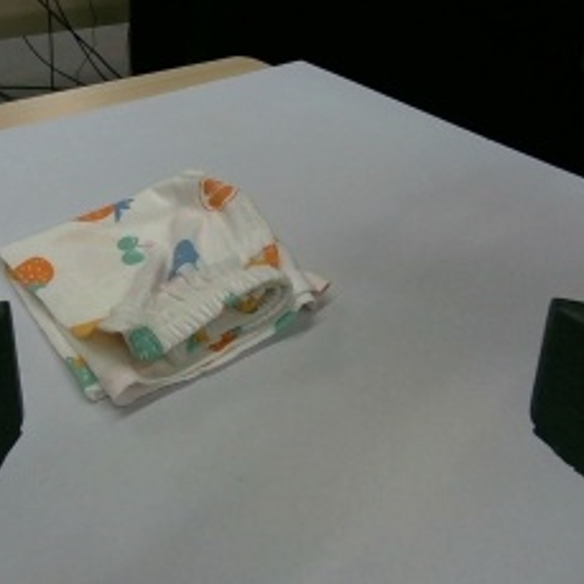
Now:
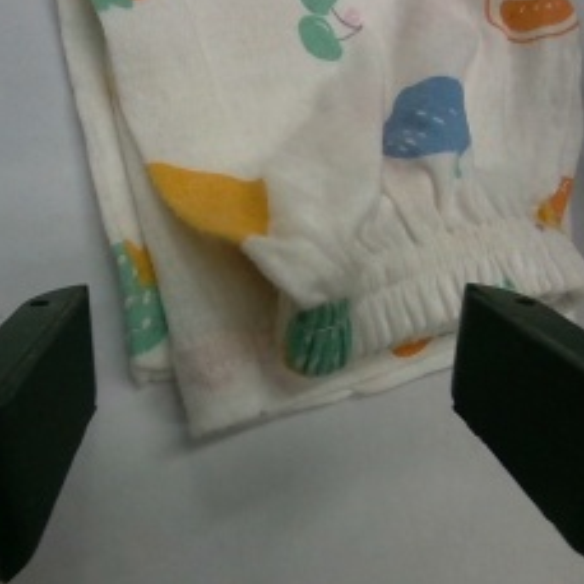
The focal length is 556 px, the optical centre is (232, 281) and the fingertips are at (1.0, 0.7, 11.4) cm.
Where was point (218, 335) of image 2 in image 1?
[112, 366]
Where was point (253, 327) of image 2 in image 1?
[125, 358]
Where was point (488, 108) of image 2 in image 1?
[215, 240]
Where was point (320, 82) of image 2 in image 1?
[135, 271]
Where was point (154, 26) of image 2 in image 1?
[57, 287]
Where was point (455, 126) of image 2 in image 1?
[188, 254]
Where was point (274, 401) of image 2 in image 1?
[145, 379]
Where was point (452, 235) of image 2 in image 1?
[200, 290]
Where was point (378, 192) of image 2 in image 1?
[153, 290]
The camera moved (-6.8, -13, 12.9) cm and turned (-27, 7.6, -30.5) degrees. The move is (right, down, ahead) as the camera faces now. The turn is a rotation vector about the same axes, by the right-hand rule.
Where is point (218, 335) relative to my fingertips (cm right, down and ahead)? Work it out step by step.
In image 1: (112, 366)
Lens distortion: small
Without the rotation = (112, 366) rotated by (27, -7.6, 30.5) degrees = (67, 2)
Disparity in y = 2 - 335 = -333 px
Pixels from centre = 2 - 281 = -279 px
Depth = (focal length × move down - pixels from centre × move ahead) / disparity = (556 × (-13) - (-279) × 12.9) / (-333) = (-7228 - (-3599.1)) / (-333) = -3628.9 / (-333) = 10.9 cm
Right of the camera = (x - centre x) × depth / focal length = (218 - 232) × 10.9 / 556 = -0.3 cm
Down from the camera = (y - centre y) × depth / focal length = (335 - 281) × 10.9 / 556 = 1.1 cm
Offset = (right, down, depth) - fingertips = (-0.3, 1.1, 10.9) - (1.0, 0.7, 11.4) = (-1.3, 0.4, -0.5) cm
If I closed now, would that point be between the fingertips? yes
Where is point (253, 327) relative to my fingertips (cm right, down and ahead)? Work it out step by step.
In image 1: (125, 358)
Lens distortion: small
Without the rotation = (125, 358) rotated by (27, -7.6, 30.5) degrees = (84, 2)
Disparity in y = 2 - 327 = -325 px
Pixels from centre = 2 - 281 = -279 px
Depth = (focal length × move down - pixels from centre × move ahead) / disparity = (556 × (-13) - (-279) × 12.9) / (-325) = (-7228 - (-3599.1)) / (-325) = -3628.9 / (-325) = 11.2 cm
Right of the camera = (x - centre x) × depth / focal length = (253 - 232) × 11.2 / 556 = 0.4 cm
Down from the camera = (y - centre y) × depth / focal length = (327 - 281) × 11.2 / 556 = 0.9 cm
Offset = (right, down, depth) - fingertips = (0.4, 0.9, 11.2) - (1.0, 0.7, 11.4) = (-0.6, 0.2, -0.2) cm
If I closed now, would that point be between the fingertips? yes
